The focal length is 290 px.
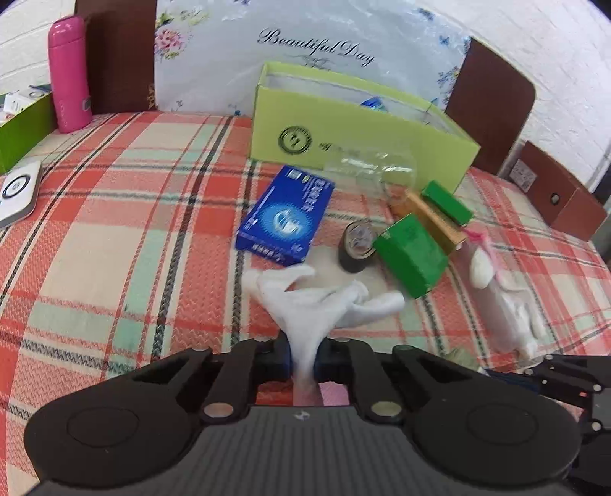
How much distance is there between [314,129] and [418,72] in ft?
0.827

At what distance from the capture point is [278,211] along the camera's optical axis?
0.761 feet

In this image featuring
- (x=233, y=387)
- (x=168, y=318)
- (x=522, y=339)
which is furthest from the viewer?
(x=522, y=339)

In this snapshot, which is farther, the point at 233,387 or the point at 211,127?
the point at 211,127

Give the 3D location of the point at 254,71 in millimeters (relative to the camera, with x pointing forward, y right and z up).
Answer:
(351, -71, 277)

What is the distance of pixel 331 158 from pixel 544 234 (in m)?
0.441

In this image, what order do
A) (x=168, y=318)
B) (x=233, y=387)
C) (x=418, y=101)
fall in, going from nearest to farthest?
(x=233, y=387)
(x=168, y=318)
(x=418, y=101)

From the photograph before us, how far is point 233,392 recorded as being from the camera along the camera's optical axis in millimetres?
68

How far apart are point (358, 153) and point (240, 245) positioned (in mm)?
151

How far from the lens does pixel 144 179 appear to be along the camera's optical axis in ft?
0.819

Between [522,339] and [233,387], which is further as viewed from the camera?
[522,339]

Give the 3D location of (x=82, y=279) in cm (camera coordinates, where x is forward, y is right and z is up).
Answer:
(16.7, -16.5, -1.6)

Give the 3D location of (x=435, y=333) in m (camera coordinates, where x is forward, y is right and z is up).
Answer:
(0.206, 0.108, -0.061)

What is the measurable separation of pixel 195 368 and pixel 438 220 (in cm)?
25.7

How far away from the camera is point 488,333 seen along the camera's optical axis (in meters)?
0.217

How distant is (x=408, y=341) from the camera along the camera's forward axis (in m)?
0.197

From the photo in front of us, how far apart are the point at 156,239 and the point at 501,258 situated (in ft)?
1.284

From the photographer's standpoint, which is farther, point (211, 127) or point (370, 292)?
point (211, 127)

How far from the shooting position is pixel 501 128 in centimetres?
42.3

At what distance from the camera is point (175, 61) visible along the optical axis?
1.037ft

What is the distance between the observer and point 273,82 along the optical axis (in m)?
0.362

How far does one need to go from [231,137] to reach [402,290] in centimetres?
27.0

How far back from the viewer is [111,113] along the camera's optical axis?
13.93 inches
